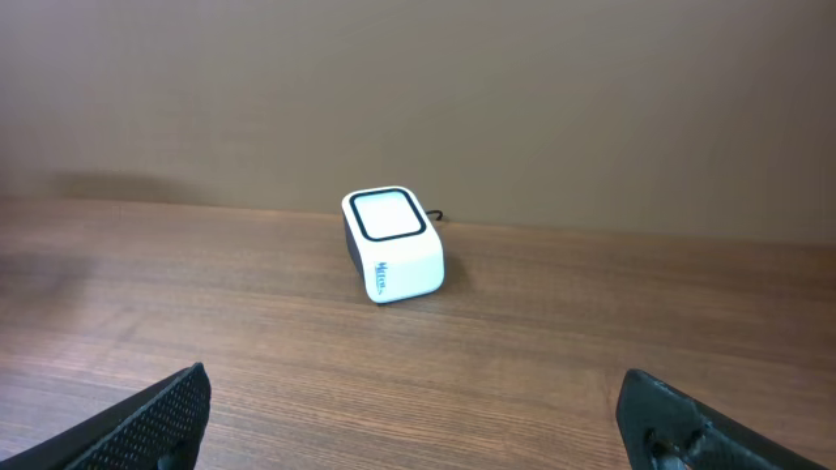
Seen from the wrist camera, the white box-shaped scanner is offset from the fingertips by 1 inch to the left.
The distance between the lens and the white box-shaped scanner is 18 inches.
